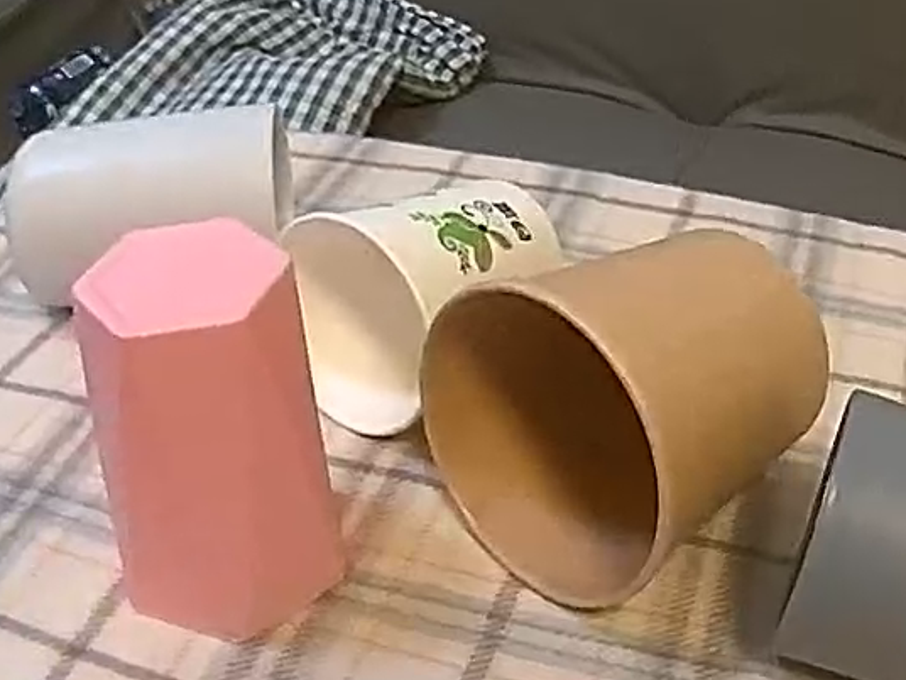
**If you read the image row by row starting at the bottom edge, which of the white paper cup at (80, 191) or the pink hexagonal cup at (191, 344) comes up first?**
the pink hexagonal cup

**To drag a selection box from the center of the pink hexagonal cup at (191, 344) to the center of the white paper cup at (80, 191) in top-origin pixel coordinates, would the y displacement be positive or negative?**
negative

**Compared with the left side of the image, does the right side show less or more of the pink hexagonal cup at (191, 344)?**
less

